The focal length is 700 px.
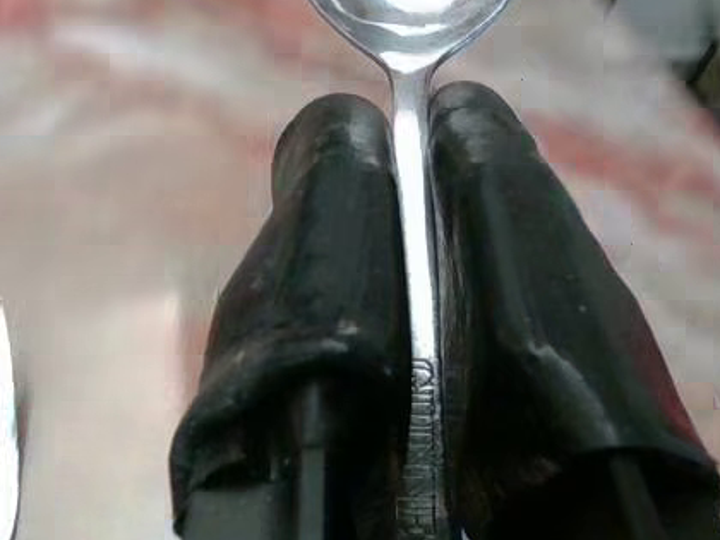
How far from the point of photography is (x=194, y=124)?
23.3 cm

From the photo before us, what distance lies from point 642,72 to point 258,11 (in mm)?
175

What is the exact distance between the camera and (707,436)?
0.614ft

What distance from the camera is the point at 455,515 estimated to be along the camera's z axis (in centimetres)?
7.0

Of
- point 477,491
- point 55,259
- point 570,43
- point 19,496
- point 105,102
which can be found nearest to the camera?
point 477,491

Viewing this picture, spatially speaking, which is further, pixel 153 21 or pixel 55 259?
pixel 153 21

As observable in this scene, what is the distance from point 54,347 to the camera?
0.171m

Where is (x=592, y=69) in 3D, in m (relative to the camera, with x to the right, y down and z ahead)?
(0.104, -0.090, 0.299)

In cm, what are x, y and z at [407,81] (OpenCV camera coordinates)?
(0.7, -3.0, 10.7)

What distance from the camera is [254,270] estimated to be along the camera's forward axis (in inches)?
2.79

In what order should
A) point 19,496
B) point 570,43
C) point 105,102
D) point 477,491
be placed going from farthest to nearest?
point 570,43 > point 105,102 > point 19,496 > point 477,491

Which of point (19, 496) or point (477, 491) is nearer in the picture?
point (477, 491)

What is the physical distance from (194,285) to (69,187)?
2.08 inches

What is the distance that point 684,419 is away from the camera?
0.070 m

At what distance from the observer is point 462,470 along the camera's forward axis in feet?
0.222

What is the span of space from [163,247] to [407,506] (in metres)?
0.143

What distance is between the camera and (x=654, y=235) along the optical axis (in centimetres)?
23.7

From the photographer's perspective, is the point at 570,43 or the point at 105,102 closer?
the point at 105,102

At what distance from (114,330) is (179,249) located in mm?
31

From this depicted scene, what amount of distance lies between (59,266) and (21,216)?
23 millimetres

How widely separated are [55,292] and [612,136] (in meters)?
0.210

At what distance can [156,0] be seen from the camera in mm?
277

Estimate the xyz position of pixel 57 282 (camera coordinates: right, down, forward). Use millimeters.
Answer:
(-79, 3, 184)
